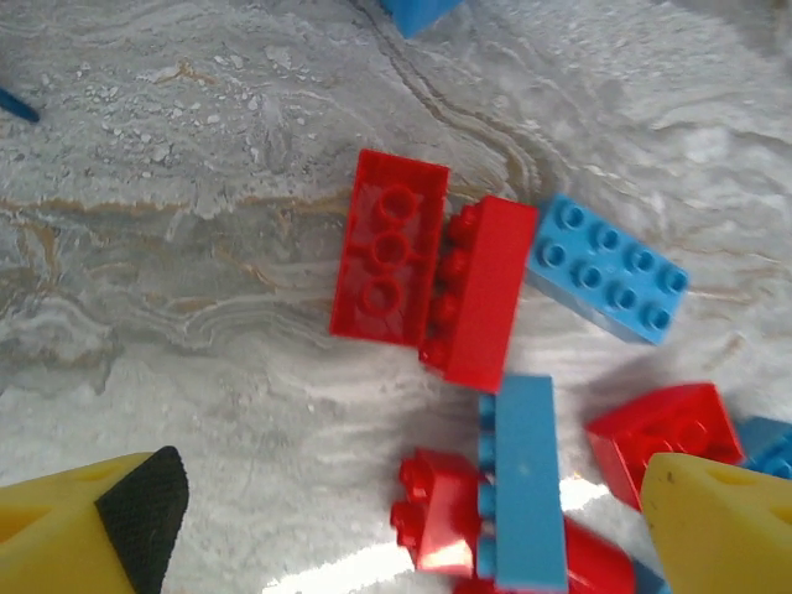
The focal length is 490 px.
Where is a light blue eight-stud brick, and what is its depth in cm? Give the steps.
Location: (606, 269)
Edge pixels: (578, 312), (627, 234)
Apparent size = sqrt((627 - 578)^2 + (312 - 234)^2) = 92 px
Actual size: about 3.4 cm
Distance = focal length * actual size / apparent size = 490 * 3.4 / 92 = 18.1 cm
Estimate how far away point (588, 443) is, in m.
0.198
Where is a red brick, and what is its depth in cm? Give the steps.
Location: (387, 246)
Edge pixels: (375, 340), (405, 157)
Apparent size = sqrt((405 - 375)^2 + (340 - 157)^2) = 185 px
Actual size: about 6.3 cm
Distance = focal length * actual size / apparent size = 490 * 6.3 / 185 = 16.7 cm
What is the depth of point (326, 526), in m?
0.179
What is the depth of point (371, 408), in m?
0.184
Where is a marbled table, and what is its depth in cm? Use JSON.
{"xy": [186, 186], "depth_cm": 17.5}
